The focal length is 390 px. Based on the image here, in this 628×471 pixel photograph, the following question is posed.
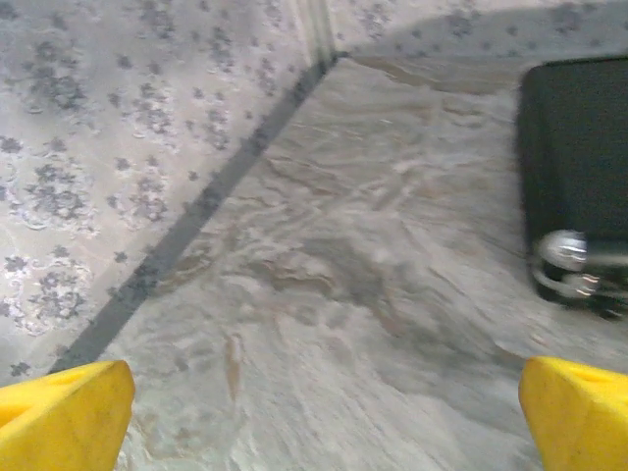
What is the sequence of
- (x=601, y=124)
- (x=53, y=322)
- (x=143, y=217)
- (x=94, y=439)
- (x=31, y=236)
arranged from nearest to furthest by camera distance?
(x=94, y=439)
(x=601, y=124)
(x=31, y=236)
(x=53, y=322)
(x=143, y=217)

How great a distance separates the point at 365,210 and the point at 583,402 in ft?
0.909

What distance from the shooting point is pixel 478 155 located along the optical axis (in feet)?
1.165

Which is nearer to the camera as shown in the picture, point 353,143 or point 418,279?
point 418,279

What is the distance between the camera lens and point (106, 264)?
35.2 centimetres

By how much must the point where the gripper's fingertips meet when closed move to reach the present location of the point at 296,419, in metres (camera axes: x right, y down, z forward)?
(-0.015, 0.080, 0.147)

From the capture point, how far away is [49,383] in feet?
0.255

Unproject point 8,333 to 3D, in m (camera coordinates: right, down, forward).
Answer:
(-0.237, 0.074, 0.290)

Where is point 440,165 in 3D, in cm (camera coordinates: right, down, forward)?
(11.3, -6.6, 35.8)

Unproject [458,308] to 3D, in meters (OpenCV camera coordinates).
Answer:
(0.095, 0.049, 0.262)

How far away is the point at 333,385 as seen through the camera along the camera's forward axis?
0.249 m

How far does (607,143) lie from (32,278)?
41.9 centimetres

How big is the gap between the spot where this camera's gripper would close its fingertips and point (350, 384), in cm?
16.6

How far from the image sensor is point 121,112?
13.18 inches

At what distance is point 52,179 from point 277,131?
1.003 ft

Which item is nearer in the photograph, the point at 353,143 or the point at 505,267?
the point at 505,267

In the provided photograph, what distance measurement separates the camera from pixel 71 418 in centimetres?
7.3

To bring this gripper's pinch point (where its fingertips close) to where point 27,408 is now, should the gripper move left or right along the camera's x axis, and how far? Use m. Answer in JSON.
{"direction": "left", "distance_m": 0.054}

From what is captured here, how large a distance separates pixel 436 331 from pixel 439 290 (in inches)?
1.25

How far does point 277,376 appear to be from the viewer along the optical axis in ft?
0.857

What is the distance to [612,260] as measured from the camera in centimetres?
19.5

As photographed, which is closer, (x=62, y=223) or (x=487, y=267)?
(x=487, y=267)

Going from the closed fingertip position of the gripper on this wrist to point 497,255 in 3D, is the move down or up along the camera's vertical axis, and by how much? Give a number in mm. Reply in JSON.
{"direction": "up", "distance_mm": 21}

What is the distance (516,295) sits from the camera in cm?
25.8

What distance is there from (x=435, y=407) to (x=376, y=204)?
0.177 metres

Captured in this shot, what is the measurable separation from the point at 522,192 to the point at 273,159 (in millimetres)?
253

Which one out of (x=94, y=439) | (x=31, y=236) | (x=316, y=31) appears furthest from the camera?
(x=316, y=31)
